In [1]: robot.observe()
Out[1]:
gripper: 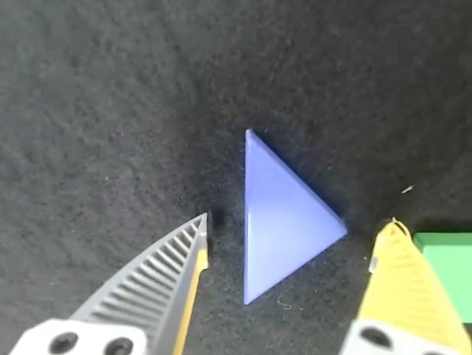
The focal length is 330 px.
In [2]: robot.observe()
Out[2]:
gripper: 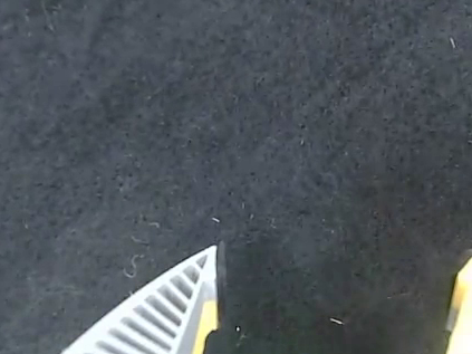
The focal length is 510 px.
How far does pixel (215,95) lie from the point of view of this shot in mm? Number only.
148
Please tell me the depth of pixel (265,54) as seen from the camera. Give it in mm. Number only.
151
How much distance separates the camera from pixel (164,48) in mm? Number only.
146
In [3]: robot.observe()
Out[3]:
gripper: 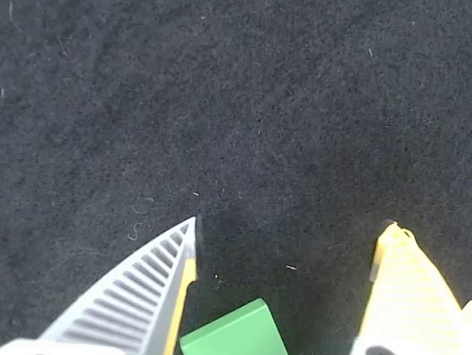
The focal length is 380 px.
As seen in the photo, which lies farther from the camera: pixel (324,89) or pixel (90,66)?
pixel (324,89)
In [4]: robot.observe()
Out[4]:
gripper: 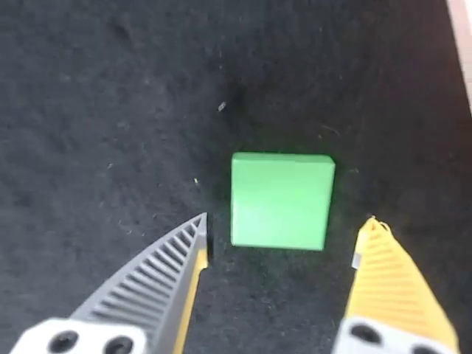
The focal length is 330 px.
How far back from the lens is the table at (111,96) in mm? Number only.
124
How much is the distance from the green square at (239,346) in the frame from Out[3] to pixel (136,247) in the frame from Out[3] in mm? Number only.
52
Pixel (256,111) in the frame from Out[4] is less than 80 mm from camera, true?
No.
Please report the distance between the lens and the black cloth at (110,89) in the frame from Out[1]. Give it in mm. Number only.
105
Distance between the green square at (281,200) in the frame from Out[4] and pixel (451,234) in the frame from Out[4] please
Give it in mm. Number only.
70
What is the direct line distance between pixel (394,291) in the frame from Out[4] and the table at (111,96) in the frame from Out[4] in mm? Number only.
111
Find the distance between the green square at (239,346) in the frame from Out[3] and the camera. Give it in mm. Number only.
142
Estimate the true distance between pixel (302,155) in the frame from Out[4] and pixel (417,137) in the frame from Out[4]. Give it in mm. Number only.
41
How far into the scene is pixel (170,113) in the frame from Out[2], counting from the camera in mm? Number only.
146
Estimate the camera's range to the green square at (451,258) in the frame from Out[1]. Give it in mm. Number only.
109
